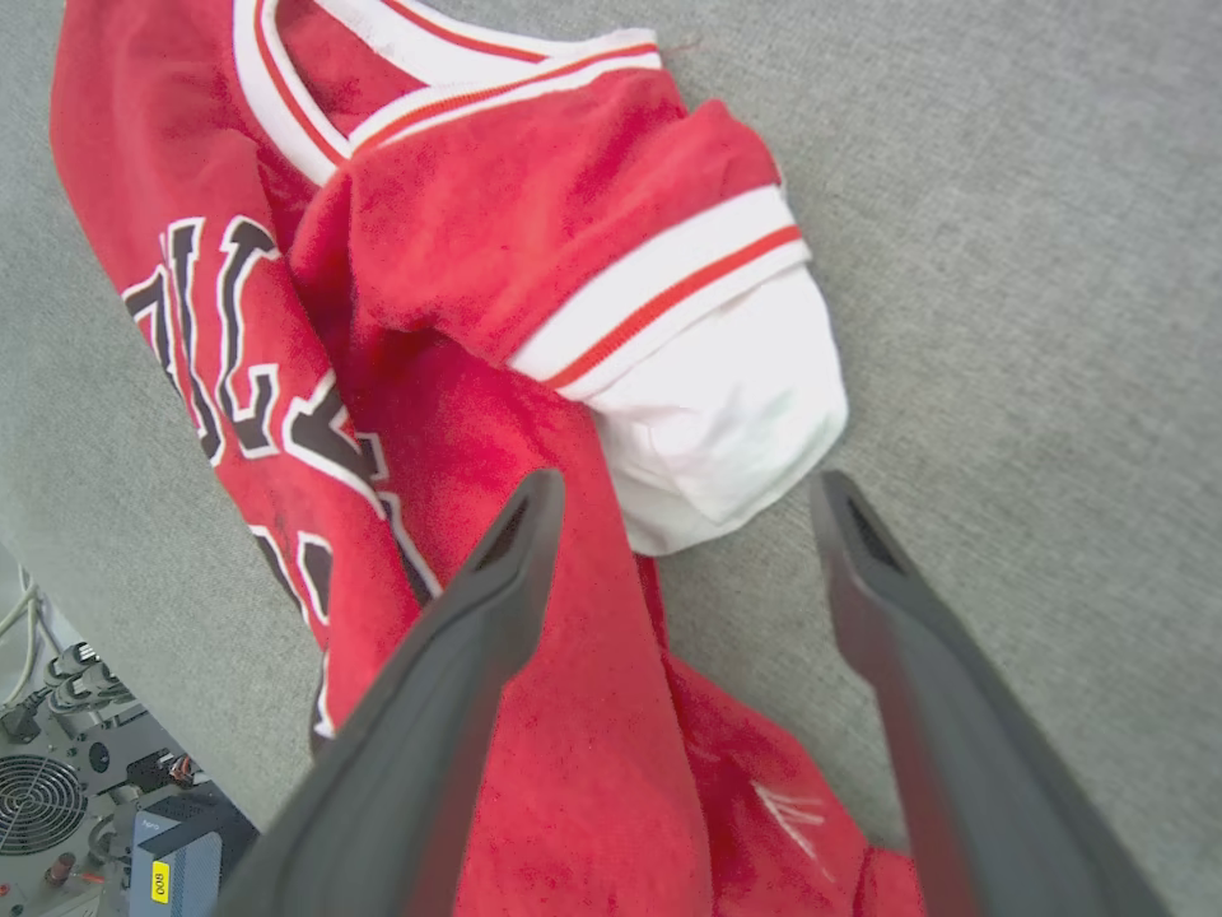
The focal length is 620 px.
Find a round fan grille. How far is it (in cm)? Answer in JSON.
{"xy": [19, 804], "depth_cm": 57.1}
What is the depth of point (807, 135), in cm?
16.4
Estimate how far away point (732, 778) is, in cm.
15.1
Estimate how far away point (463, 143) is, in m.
0.139
